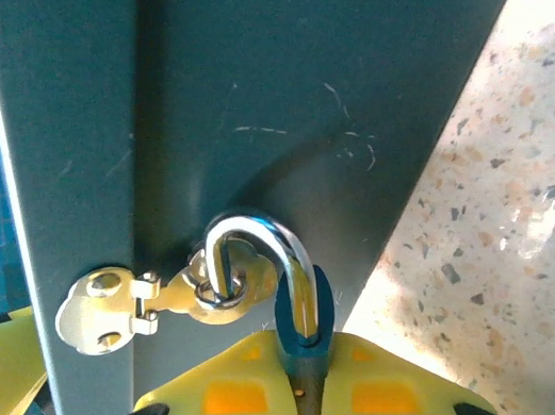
Operator: Which is farther out, the painted box near (281, 49) or pixel (148, 385)?
Robot: Pixel (148, 385)
Operator: Tell me how far into the scene the padlock near (304, 321) sits, measured from the camera. In centimetres, please.
Robot: Approximately 7.2 cm
Operator: What distance separates the silver latch near (111, 311) from the camera? In centimetres, please.
Robot: Approximately 7.4 cm
Operator: In this picture, how far from the camera is pixel (474, 47)? In centimetres, please.
Robot: Approximately 7.1 cm
Operator: What depth would a depth sensor at the camera report for pixel (136, 201)? In centimetres, please.
Robot: Approximately 6.5 cm
Operator: I'd like the distance from the camera to pixel (321, 95). In centimetres, please.
Robot: Approximately 6.5 cm
